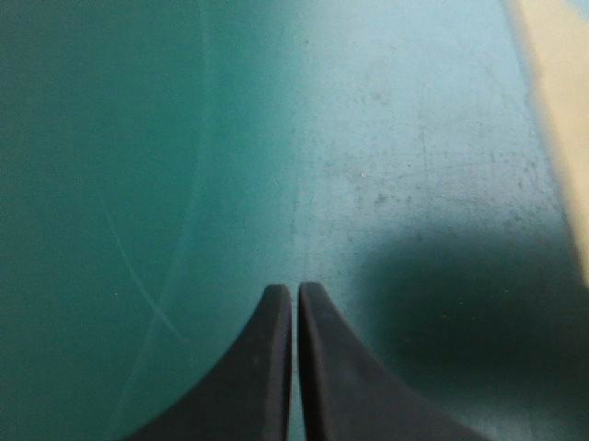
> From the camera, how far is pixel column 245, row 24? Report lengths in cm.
Roughly 36.5 cm.
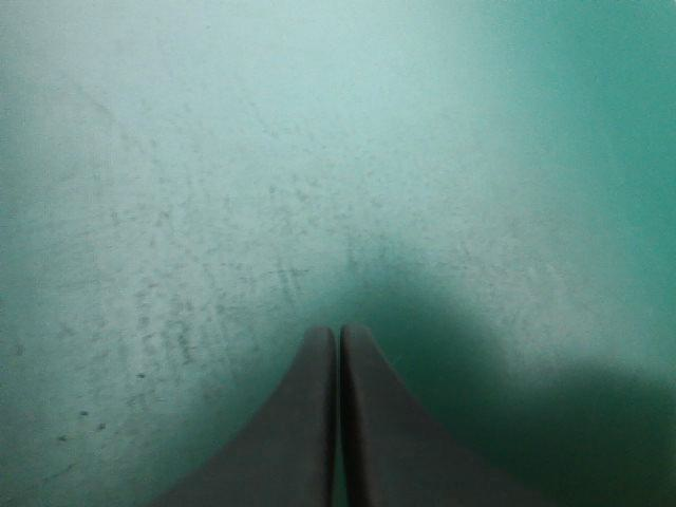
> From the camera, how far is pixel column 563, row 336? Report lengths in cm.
Roughly 40.0 cm.
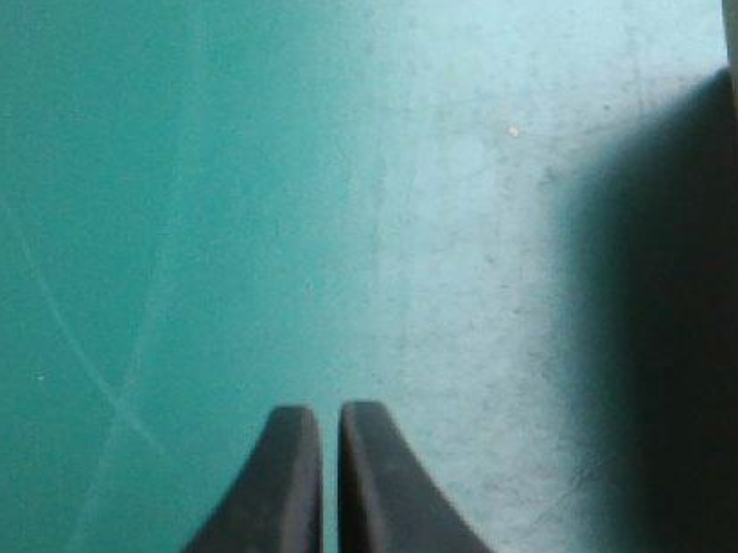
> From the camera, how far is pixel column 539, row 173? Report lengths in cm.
Roughly 29.8 cm.
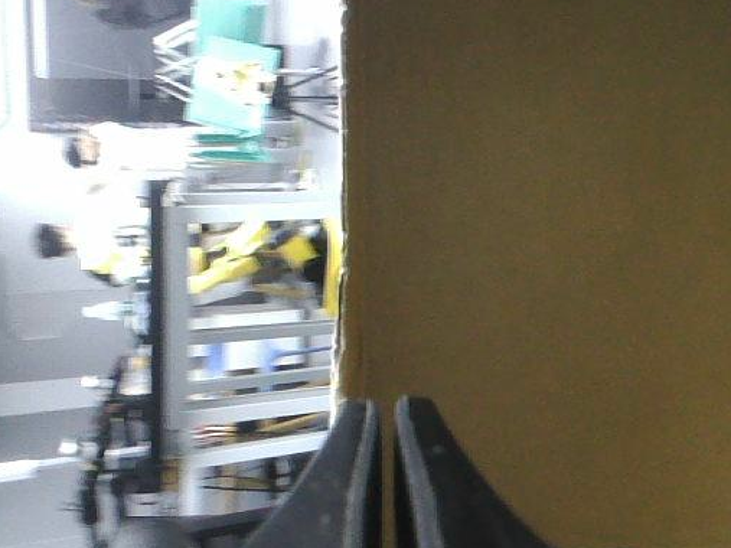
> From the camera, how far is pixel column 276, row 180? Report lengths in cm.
Roughly 392.2 cm.
